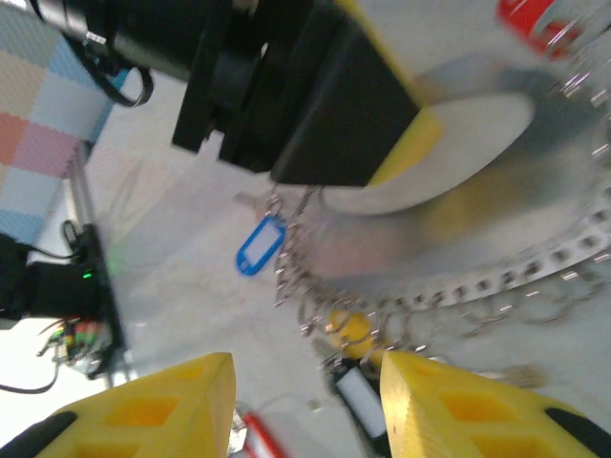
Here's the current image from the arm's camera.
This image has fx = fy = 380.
[request] Moving forward 30 cm along where it's aimed, does the hand stay short of the blue-tagged key?
[reply] nope
[request] Does the blue-tagged key appear on the right-hand side relative to the gripper?
[reply] nope
